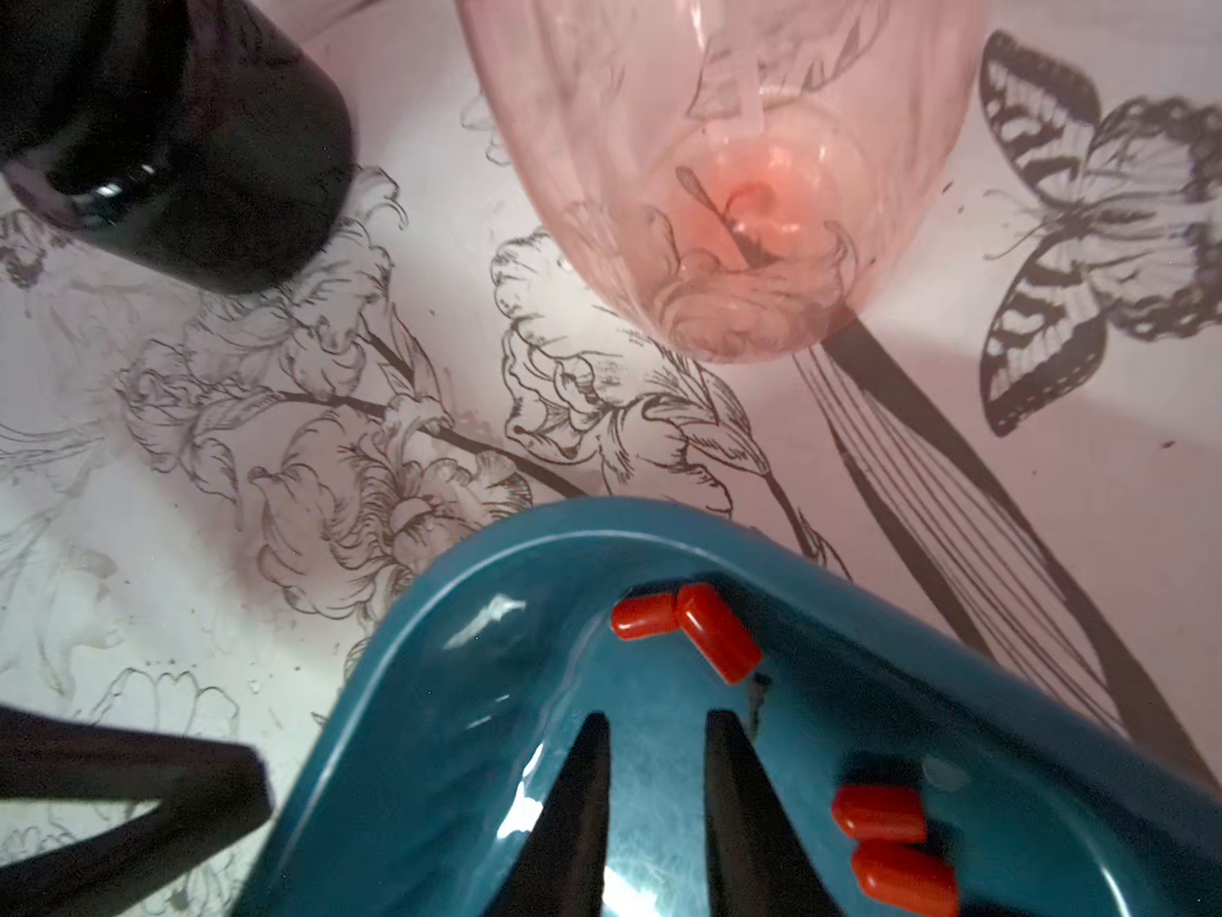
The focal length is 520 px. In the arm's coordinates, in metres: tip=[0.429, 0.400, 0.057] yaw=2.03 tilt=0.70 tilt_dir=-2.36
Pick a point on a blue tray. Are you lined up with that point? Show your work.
Blue tray: pixel (1070, 829)
Going straight down, the gripper lands at: (697, 694)
Error right in the image ~ 0.079 m
Error up in the image ~ -0.019 m
Image right, in the arm's axes = (cos(yaw), sin(yaw)) = (cos(2.03), sin(2.03)) = (-0.443, 0.896)
Image up, in the arm's axes = (-sin(yaw), cos(yaw)) = (-0.896, -0.443)
Move = error right * image right + error up * image up = 0.079 * (-0.443, 0.896) + (-0.019) * (-0.896, -0.443) = (-0.018, 0.079) m
Goal = tip + move = (0.429, 0.400) + (-0.018, 0.079) = (0.411, 0.479) m
Length of the move = sqrt((-0.018)**2 + 0.079**2) = 0.081 m
Lined up (within 0.02 m)? 0.081 >= 0.02, so no
